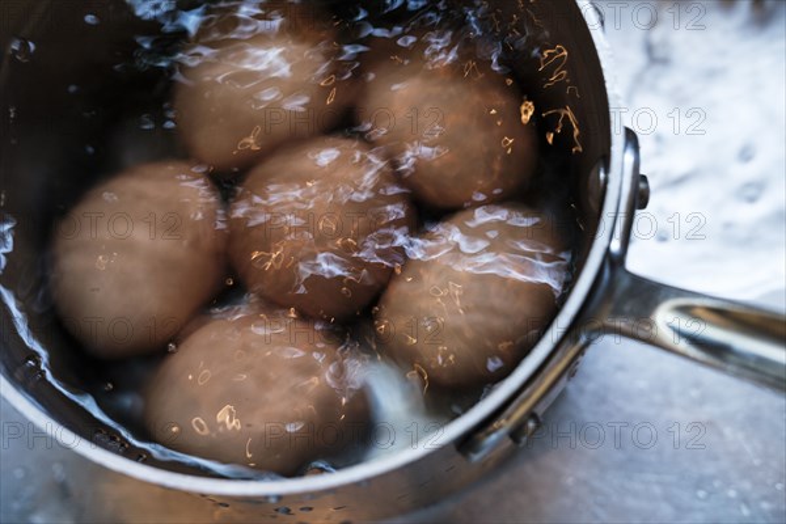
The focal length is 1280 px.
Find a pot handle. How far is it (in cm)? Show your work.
Position in the image: (687, 309)
Endpoints: (613, 236), (784, 388)
Size in pixels = √((784 - 613)² + (388 - 236)²) = 229 px
Physical size ≈ 5.0 cm
Depth = focal length · physical size / size in pixels = 1280 · 5.0 / 229 = 27.9 cm
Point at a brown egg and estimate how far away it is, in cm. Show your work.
Position in the image: (258, 393)
Endpoints: (146, 396), (363, 393)
Size in pixels = √((363 - 146)² + (396 - 393)²) = 217 px
Physical size ≈ 5.5 cm
Depth = focal length · physical size / size in pixels = 1280 · 5.5 / 217 = 32.4 cm
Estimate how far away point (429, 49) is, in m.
0.364
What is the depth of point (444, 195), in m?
0.344
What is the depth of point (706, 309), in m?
0.279
